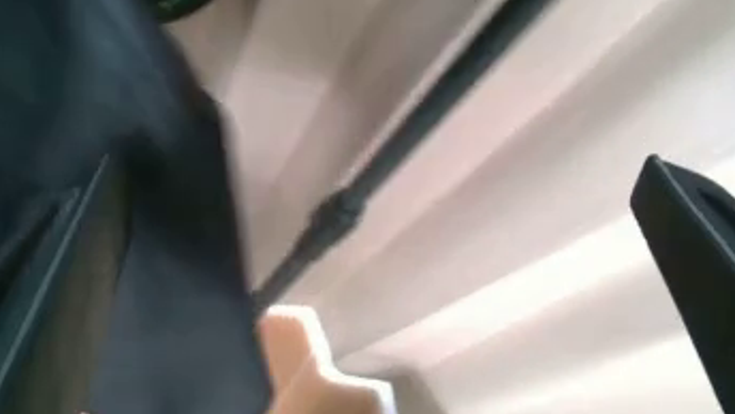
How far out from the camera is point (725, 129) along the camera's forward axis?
59.4 cm

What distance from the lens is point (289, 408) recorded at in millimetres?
1260

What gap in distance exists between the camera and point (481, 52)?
341mm

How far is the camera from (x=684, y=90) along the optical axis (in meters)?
0.599

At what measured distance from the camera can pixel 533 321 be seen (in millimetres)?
900

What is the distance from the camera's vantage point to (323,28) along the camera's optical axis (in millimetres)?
759

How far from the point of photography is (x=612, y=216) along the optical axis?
723 mm

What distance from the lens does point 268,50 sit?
0.801 metres

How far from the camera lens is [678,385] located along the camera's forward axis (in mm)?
790

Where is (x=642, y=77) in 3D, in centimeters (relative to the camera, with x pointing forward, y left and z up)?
(61.7, -24.0, 11.3)
